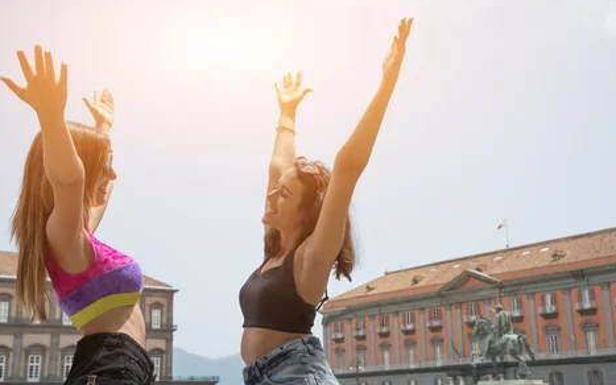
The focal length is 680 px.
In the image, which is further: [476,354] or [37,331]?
[37,331]

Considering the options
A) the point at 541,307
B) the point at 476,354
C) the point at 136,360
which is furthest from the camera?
the point at 541,307

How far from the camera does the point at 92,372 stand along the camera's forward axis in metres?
2.10

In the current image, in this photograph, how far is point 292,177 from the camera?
106 inches

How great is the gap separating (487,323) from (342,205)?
30.2 meters

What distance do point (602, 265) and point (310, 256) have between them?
164 feet

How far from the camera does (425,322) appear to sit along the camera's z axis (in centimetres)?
5713

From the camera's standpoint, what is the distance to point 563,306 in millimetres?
49267

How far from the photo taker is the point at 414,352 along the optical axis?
5719 centimetres

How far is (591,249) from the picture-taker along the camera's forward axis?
5001 centimetres

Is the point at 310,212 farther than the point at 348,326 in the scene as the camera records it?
No

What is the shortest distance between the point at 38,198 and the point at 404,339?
190ft

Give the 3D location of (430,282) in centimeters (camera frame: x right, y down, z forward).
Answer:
(1054, 778, 5896)

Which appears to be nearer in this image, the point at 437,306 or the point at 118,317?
the point at 118,317

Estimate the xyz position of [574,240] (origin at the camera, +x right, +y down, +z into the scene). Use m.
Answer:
(20.36, 3.69, 52.86)

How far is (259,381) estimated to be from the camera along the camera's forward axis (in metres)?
2.35

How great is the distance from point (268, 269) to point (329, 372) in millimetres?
439

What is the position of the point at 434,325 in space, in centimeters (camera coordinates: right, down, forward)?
(1040, 1089, 5624)

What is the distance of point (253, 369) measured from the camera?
7.77 feet

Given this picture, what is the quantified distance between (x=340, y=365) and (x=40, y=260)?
62.0m

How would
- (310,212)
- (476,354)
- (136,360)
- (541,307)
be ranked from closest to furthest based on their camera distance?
1. (136,360)
2. (310,212)
3. (476,354)
4. (541,307)

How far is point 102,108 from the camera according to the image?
11.4ft

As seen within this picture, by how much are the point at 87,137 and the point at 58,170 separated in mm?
409
